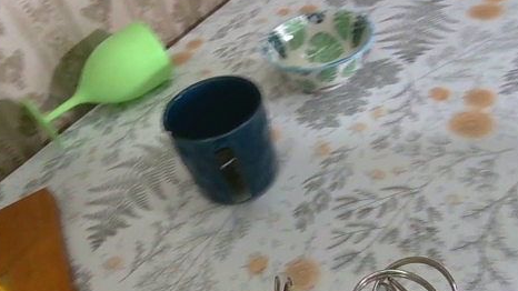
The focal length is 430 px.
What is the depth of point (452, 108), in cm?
42.7
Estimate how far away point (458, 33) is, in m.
0.51
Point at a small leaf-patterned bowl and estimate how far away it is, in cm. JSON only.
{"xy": [318, 47], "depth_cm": 52.0}
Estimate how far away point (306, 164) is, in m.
0.42
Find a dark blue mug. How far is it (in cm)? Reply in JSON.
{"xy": [217, 117], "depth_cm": 41.0}
